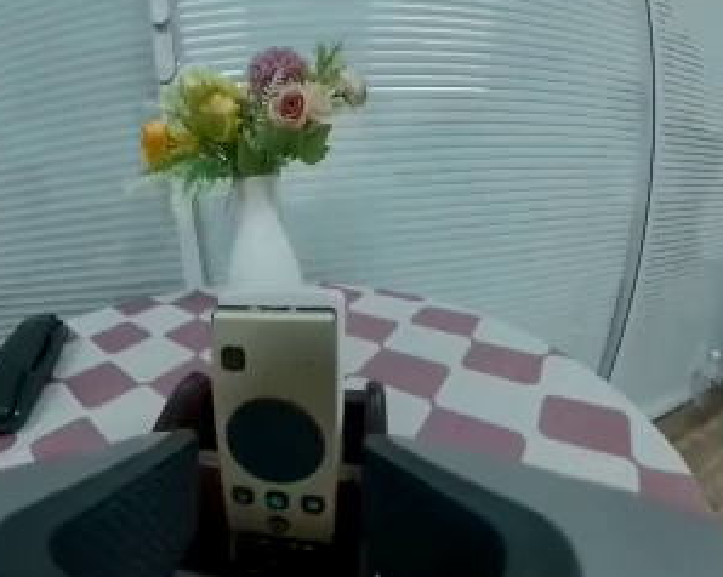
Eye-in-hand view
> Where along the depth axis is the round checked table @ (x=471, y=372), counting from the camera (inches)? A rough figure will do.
roughly 15 in
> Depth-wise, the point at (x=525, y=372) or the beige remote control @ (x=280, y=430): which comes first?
the beige remote control @ (x=280, y=430)
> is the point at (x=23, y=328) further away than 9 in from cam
yes
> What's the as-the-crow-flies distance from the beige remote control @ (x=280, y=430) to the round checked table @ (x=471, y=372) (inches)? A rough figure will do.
roughly 12 in
